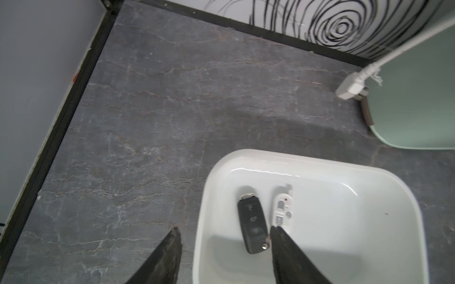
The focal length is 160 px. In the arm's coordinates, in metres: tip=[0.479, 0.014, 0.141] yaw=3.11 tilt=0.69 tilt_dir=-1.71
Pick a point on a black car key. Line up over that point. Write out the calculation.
Black car key: pixel (252, 221)
Going straight down, the gripper lands at: (217, 202)
Offset right in the image ≈ 0.046 m
Offset up in the image ≈ -0.021 m
Image right, in the arm's axes = (cos(yaw), sin(yaw)) = (cos(3.11), sin(3.11)) = (-1.000, 0.032)
Image up, in the arm's axes = (-sin(yaw), cos(yaw)) = (-0.032, -1.000)
Move = offset right × image right + offset up × image up = 0.046 × (-1.000, 0.032) + (-0.021) × (-0.032, -1.000) = (-0.045, 0.022) m
Goal = tip + move = (0.479, 0.014) + (-0.045, 0.022) = (0.434, 0.036) m
Distance to move = √((-0.045)² + 0.022²) = 0.050 m
Already lined up (within 0.02 m)? 0.050 ≥ 0.02, so no
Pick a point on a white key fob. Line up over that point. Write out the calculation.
White key fob: pixel (281, 209)
Going straight down, the gripper lands at: (217, 202)
Offset right in the image ≈ 0.093 m
Offset up in the image ≈ -0.009 m
Image right, in the arm's axes = (cos(yaw), sin(yaw)) = (cos(3.11), sin(3.11)) = (-1.000, 0.032)
Image up, in the arm's axes = (-sin(yaw), cos(yaw)) = (-0.032, -1.000)
Move = offset right × image right + offset up × image up = 0.093 × (-1.000, 0.032) + (-0.009) × (-0.032, -1.000) = (-0.093, 0.012) m
Goal = tip + move = (0.479, 0.014) + (-0.093, 0.012) = (0.386, 0.026) m
Distance to move = √((-0.093)² + 0.012²) = 0.094 m
Already lined up (within 0.02 m)? 0.094 ≥ 0.02, so no
